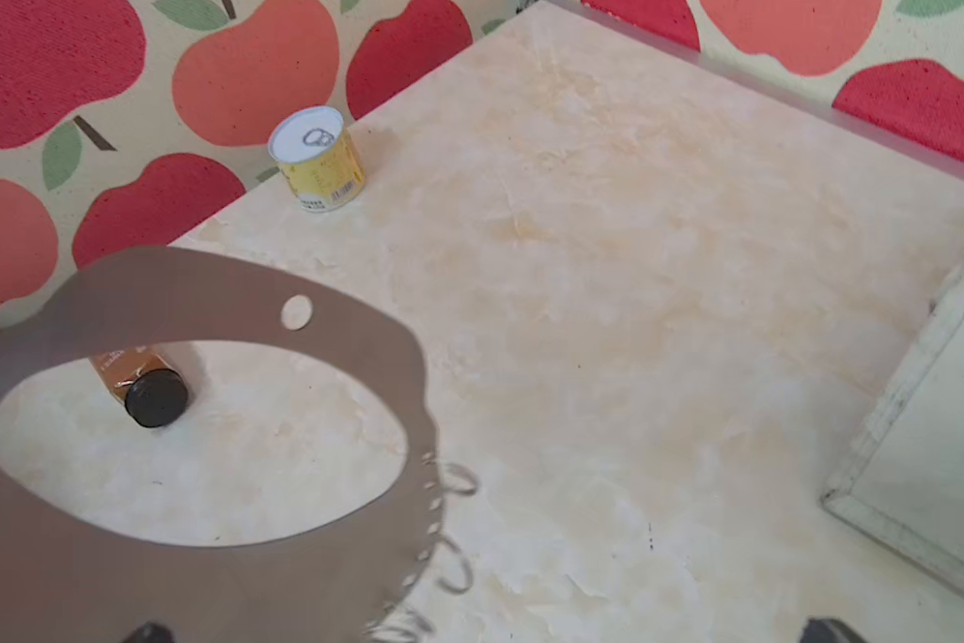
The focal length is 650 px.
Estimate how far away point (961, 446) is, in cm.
31.7
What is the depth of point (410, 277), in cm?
55.8
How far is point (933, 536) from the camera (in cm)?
33.7
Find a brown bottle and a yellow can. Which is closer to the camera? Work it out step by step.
Brown bottle: at (143, 383), depth ≈ 49.8 cm
Yellow can: at (311, 146), depth ≈ 60.4 cm
Depths: 49.8 < 60.4
Closer: brown bottle
